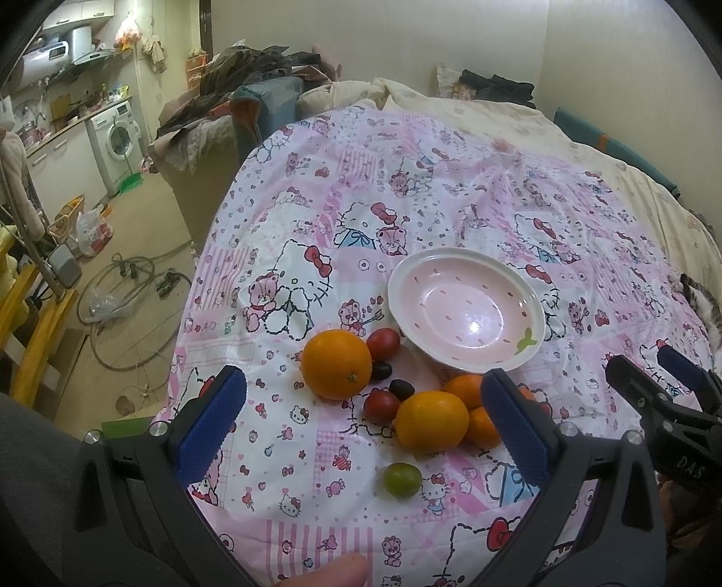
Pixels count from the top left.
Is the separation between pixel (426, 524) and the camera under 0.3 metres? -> Yes.
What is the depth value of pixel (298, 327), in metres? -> Approx. 0.280 metres.
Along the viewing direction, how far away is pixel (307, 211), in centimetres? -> Approx. 41.4 centimetres.
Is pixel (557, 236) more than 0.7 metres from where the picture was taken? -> No.
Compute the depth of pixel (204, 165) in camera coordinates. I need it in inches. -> Approx. 25.7 inches.
